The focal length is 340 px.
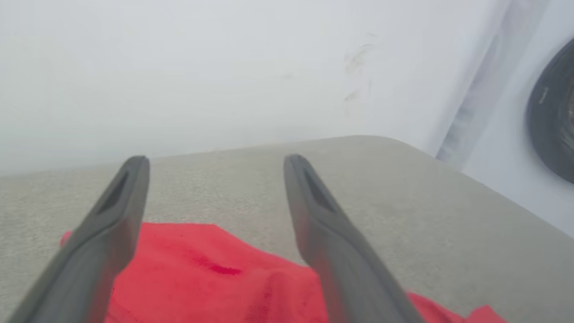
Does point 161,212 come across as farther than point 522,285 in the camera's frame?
No

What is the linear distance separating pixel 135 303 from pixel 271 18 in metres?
0.546

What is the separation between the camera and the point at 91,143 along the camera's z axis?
52.2 centimetres

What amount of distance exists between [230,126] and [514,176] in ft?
3.204

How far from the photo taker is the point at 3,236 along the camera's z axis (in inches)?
10.14

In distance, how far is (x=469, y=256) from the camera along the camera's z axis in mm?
415

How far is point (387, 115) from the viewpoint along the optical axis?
970 millimetres

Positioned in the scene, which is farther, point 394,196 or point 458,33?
point 458,33

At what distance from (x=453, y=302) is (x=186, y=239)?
9.91 inches

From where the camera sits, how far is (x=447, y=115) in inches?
45.41

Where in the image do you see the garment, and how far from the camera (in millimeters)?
(216, 299), 227 millimeters

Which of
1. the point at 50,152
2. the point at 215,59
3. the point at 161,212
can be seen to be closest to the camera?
the point at 161,212

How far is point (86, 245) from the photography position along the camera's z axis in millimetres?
67

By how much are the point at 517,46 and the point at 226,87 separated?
2.834 ft

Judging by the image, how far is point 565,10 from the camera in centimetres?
89.9

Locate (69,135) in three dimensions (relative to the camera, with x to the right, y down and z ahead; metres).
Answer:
(-0.348, -0.040, 0.494)

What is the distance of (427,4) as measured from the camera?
2.795 feet

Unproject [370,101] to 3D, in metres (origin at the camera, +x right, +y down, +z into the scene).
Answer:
(0.203, -0.154, 0.897)
